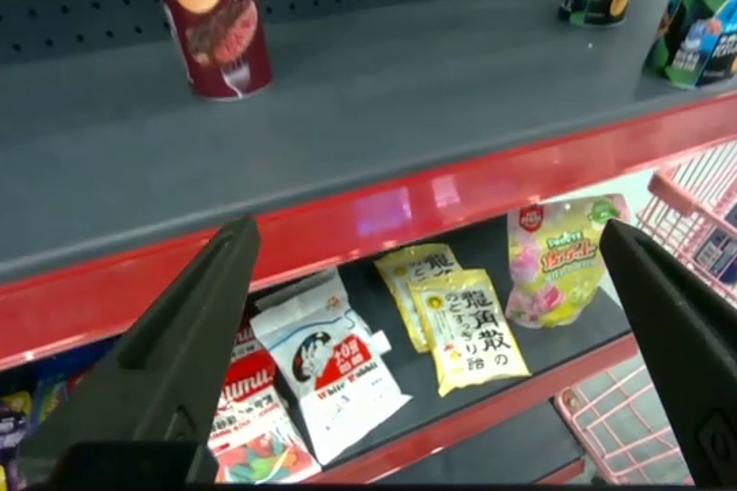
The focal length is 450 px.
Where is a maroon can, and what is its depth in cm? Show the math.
Location: (219, 48)
Opposite edges: (181, 52), (265, 37)
Apparent span = sqrt((265 - 181)^2 + (52 - 37)^2) = 85 px
Real span ≈ 6.0 cm
Depth = focal length * real span / apparent span = 450 * 6.0 / 85 = 31.8 cm
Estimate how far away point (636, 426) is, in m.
1.024
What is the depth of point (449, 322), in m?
0.650
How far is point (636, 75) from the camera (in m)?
0.355
